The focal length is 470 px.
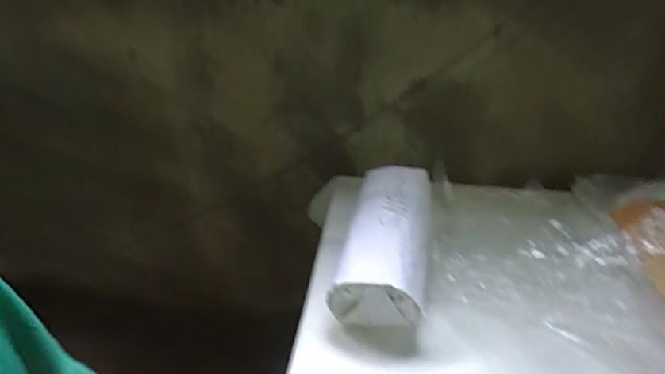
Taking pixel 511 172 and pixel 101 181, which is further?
pixel 101 181

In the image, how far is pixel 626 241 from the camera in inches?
18.83

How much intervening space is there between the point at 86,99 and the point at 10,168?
0.312 m

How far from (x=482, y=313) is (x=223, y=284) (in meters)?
0.794

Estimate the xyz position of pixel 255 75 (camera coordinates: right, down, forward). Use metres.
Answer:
(-0.150, -0.218, 0.919)

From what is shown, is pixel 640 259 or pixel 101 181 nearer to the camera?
pixel 640 259

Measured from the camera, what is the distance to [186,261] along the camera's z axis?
1.221 m

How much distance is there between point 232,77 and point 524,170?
61.8 centimetres

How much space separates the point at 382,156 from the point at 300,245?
356mm

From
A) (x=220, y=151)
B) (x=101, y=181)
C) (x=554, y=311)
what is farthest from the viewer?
(x=101, y=181)

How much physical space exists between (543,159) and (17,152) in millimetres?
1190

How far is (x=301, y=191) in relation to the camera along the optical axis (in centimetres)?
108.3

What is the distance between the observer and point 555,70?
76.2cm

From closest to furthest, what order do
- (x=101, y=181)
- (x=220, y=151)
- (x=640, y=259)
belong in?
(x=640, y=259), (x=220, y=151), (x=101, y=181)

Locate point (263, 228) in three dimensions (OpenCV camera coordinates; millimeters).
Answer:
(-172, 103, 1166)

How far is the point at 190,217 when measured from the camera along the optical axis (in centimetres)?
118.6

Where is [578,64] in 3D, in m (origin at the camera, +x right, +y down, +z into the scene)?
(0.393, -0.196, 0.752)

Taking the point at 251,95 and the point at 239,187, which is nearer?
the point at 251,95

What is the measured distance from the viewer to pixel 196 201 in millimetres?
1164

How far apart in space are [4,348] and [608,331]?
0.593 meters

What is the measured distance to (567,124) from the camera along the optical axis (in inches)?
33.90

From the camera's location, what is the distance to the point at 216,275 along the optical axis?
121.5 centimetres

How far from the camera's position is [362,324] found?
1.845ft
